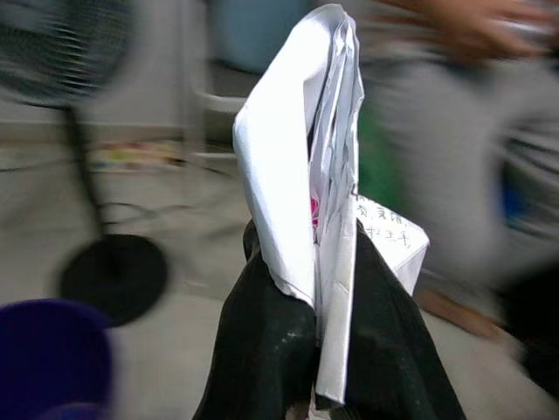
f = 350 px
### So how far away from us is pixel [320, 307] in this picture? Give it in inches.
2.4 inches

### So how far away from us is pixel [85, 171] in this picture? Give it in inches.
28.4 inches

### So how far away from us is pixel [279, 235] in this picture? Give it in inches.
2.3 inches

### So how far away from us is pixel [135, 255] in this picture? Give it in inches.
37.2 inches

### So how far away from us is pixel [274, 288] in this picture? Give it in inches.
2.4 inches

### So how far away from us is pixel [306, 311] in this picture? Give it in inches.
2.3 inches

